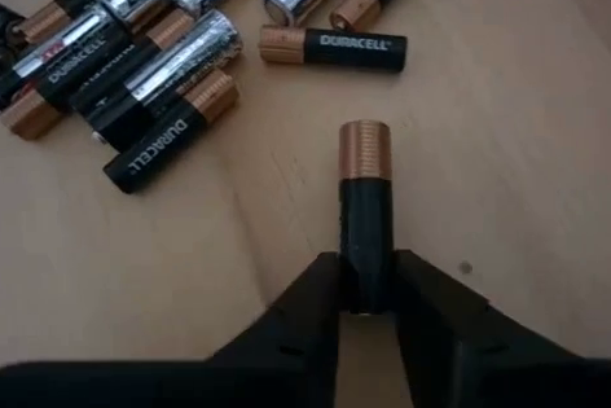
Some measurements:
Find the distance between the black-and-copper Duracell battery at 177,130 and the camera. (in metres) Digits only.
0.116
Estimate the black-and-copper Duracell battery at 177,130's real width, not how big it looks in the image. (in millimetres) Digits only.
10
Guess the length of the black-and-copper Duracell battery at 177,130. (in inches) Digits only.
1.7
